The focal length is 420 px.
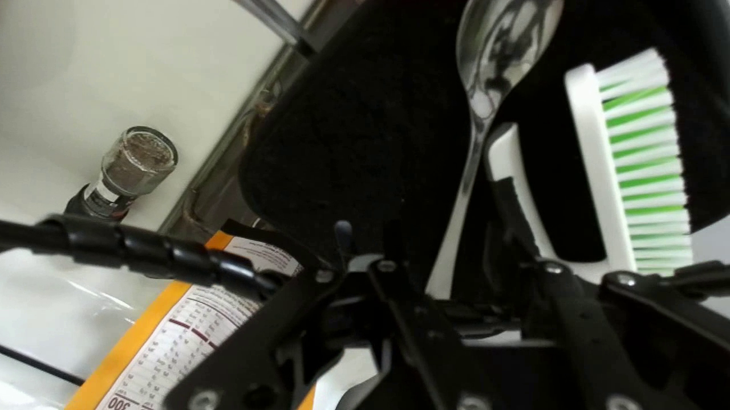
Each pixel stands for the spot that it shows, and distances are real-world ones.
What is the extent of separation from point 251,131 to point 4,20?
0.182m

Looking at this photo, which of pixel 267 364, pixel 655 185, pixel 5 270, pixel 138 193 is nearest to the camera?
pixel 267 364

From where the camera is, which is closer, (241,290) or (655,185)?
(241,290)

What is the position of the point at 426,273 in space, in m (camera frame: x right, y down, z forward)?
(0.031, 0.035, 0.222)

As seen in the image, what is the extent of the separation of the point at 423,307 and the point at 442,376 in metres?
0.025

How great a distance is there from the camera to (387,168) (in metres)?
0.191

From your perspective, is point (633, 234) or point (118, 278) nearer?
point (633, 234)

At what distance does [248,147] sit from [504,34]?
0.370ft

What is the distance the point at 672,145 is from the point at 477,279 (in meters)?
0.105

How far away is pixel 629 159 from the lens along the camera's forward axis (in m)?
0.148

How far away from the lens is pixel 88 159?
14.23 inches

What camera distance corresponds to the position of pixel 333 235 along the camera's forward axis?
8.36 inches

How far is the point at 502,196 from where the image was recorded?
175 mm

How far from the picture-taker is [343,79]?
0.163 m

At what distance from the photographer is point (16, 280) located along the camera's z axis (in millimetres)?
406

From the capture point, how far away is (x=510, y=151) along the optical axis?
17.3 cm

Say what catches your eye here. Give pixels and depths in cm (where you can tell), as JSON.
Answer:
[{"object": "metal spoon", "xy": [504, 48], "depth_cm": 15.2}, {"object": "glass grinder", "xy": [122, 170]}]

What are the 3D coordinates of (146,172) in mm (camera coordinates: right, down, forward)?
(-171, -27, 323)
